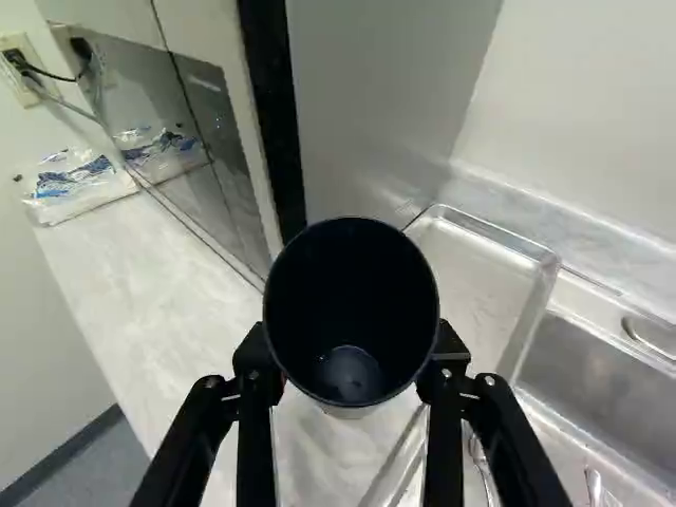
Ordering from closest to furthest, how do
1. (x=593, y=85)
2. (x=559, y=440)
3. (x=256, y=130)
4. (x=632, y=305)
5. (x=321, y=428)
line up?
1. (x=256, y=130)
2. (x=321, y=428)
3. (x=593, y=85)
4. (x=632, y=305)
5. (x=559, y=440)

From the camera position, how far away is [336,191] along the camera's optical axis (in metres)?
0.23

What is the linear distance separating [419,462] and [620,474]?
0.44m

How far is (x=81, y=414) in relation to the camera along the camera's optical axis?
0.79 meters

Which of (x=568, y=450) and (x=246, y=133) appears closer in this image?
(x=246, y=133)

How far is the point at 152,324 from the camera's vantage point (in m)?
0.35

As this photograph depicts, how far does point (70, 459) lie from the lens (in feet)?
2.60

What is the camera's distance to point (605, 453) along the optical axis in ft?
1.33

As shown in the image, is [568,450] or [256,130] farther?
[568,450]

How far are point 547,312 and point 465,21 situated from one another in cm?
39.6

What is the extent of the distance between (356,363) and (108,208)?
2.001 ft

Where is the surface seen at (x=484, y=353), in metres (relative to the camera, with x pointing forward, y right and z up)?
(0.324, 0.177, -0.116)

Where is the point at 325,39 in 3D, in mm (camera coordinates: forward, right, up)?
(148, -13, 134)

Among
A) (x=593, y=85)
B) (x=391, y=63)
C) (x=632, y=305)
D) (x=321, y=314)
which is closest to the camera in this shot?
(x=321, y=314)

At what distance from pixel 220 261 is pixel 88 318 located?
19.0 cm

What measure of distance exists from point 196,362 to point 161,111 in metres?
0.28

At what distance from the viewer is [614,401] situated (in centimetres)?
37.8

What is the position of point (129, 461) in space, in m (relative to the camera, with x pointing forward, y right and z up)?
(0.807, -0.726, -0.658)

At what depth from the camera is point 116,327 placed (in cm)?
34.4

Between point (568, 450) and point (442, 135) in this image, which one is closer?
point (442, 135)

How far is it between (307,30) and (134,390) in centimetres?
39.2

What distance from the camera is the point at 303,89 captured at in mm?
154

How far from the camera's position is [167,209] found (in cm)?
51.0
